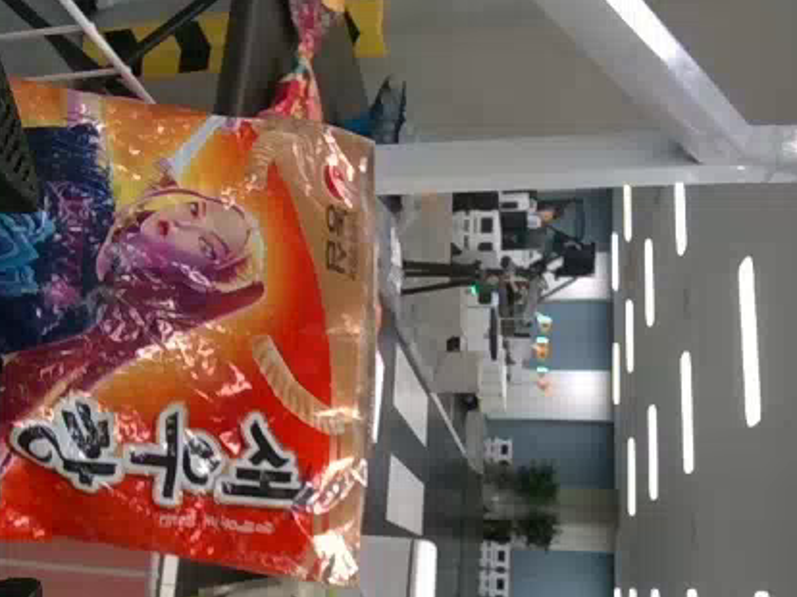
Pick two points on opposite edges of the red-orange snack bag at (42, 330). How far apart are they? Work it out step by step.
Physical span ≈ 14.0 cm
Opposite edges: (37, 538), (48, 87)
Span in the image = √((48 - 37)² + (538 - 87)²) = 451 px
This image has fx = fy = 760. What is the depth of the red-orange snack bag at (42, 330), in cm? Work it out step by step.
Distance = focal length · physical span / span in the image = 760 · 14.0 / 451 = 23.6 cm
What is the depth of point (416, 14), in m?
1.744
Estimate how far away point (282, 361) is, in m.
0.248
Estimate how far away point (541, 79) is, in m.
1.886
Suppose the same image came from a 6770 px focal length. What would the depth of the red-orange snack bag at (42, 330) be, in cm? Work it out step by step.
Distance = focal length · physical span / span in the image = 6770 · 14.0 / 451 = 210.2 cm
